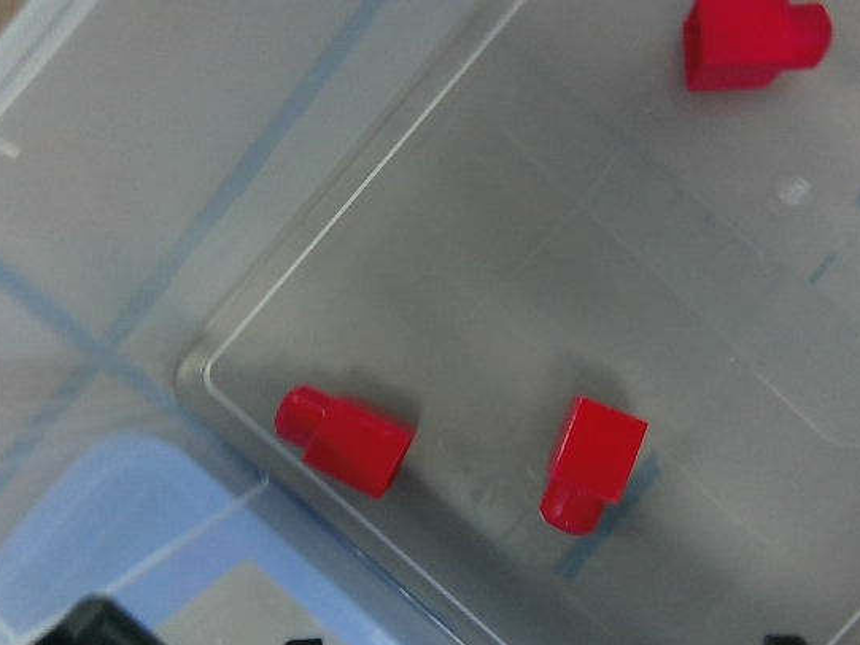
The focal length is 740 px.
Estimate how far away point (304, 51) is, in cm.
34.2
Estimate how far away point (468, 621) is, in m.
0.350
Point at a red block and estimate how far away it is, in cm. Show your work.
Pixel: (350, 440)
Opposite edges: (280, 408), (399, 465)
Size in the image = √((399 - 280)² + (465 - 408)²) = 132 px
Physical size ≈ 5.7 cm
Distance = focal length × physical size / size in the image = 740 × 5.7 / 132 = 32.0 cm
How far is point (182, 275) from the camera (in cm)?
34.6
